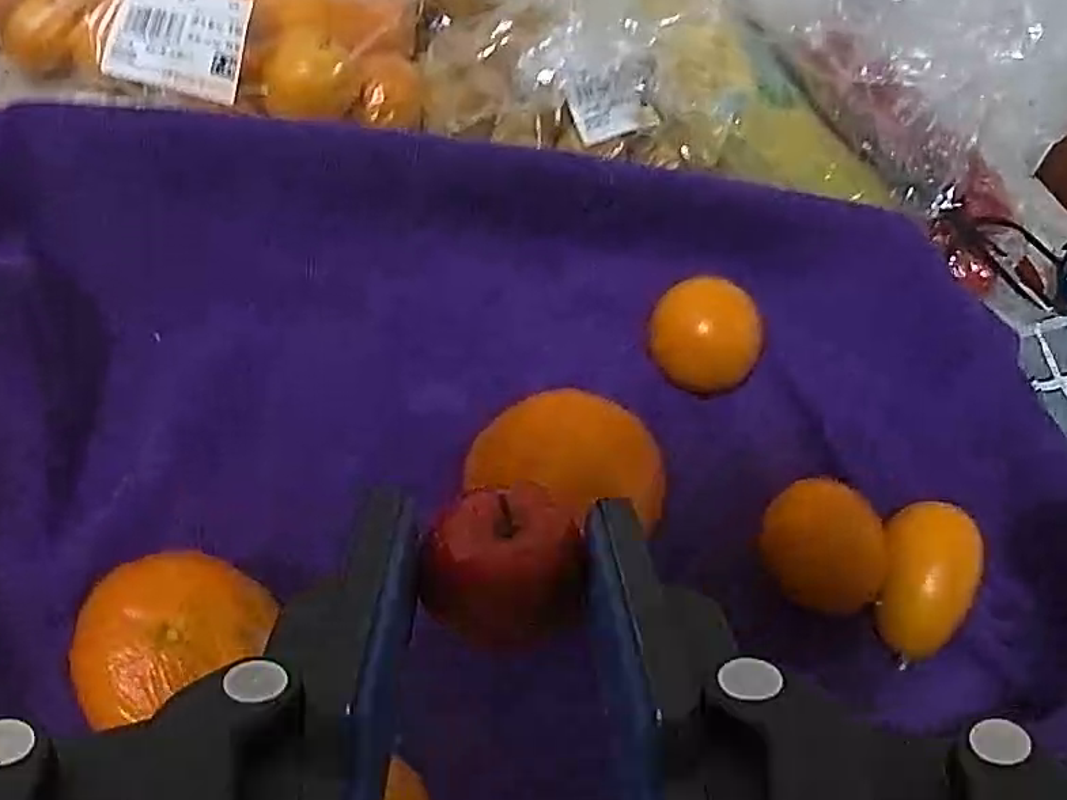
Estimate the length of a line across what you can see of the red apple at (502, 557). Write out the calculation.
True size ≈ 2.4 cm
Edge pixels: (478, 640), (524, 485)
Size in pixels = √((524 - 478)² + (640 - 485)²) = 162 px
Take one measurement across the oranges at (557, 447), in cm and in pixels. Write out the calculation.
True size ≈ 4.0 cm
Edge pixels: (481, 431), (665, 471)
Size in pixels = √((665 - 481)² + (471 - 431)²) = 188 px
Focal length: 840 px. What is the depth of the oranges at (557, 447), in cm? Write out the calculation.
Depth = focal length × true size / size in pixels = 840 × 4.0 / 188 = 17.9 cm
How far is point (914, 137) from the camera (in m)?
0.332
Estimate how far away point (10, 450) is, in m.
0.154
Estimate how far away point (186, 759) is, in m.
0.063
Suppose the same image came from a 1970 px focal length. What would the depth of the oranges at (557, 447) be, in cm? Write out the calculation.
Depth = focal length × true size / size in pixels = 1970 × 4.0 / 188 = 41.9 cm
